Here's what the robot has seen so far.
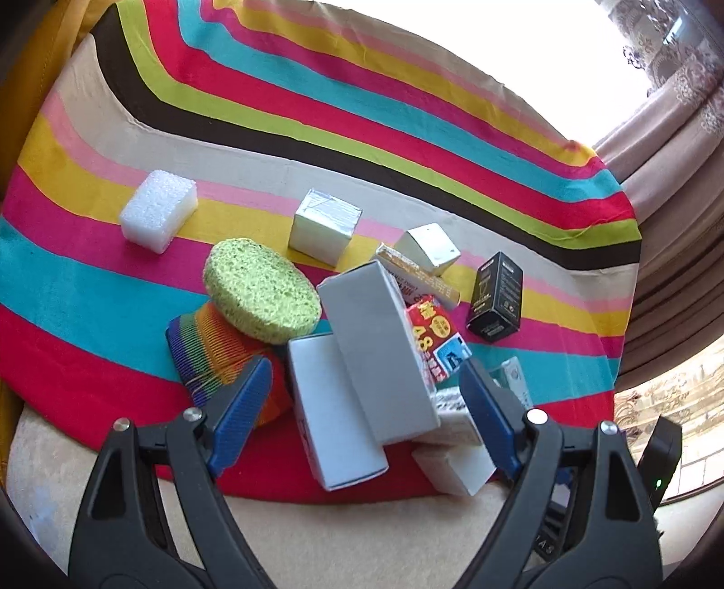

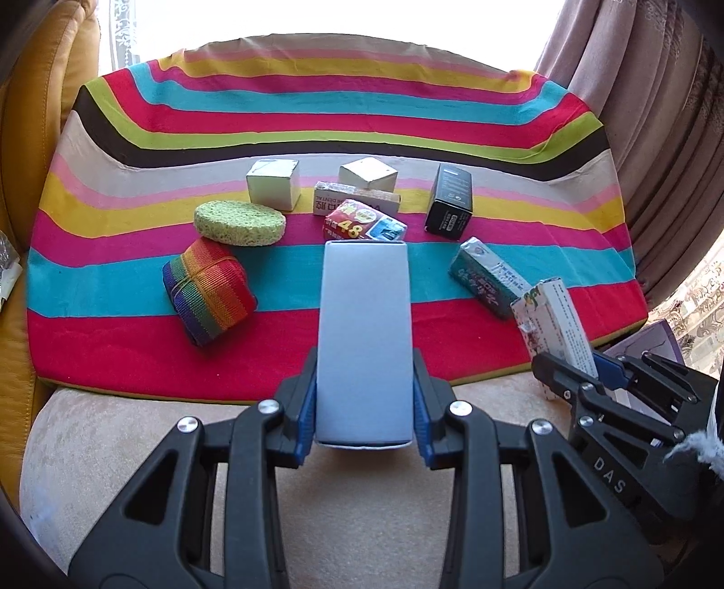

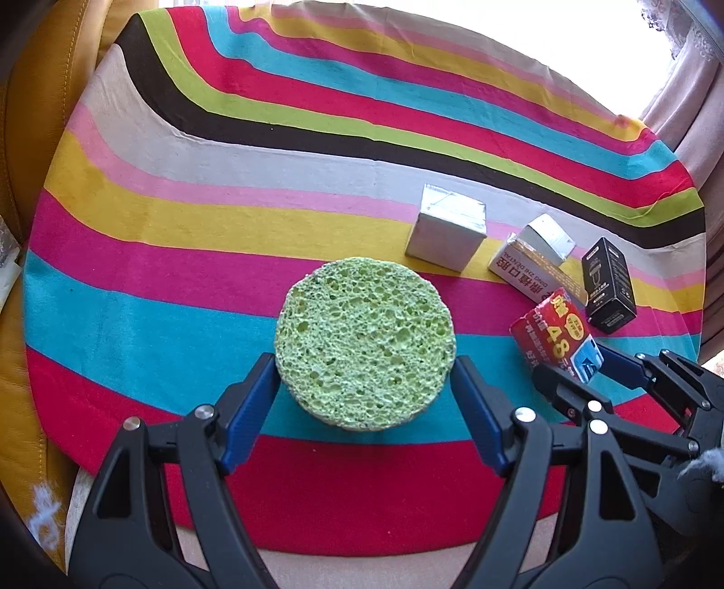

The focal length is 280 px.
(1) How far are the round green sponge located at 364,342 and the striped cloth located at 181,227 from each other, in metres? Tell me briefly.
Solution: ~0.159 metres
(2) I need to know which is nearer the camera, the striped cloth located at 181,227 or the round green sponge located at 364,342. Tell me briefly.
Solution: The closer one is the round green sponge.
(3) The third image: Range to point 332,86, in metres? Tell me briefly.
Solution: 0.305 metres, roughly.
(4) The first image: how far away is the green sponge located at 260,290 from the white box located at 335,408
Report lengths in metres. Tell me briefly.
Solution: Roughly 0.073 metres in a straight line.
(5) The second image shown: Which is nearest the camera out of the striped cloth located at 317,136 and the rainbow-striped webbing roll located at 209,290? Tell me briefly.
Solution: Should be the rainbow-striped webbing roll.
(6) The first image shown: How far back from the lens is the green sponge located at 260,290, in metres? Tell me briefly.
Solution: 0.143 metres, roughly.
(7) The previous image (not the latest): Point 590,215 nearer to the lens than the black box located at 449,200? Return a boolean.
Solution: false
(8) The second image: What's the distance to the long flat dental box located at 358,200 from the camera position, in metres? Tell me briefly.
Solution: Close to 0.240 metres.
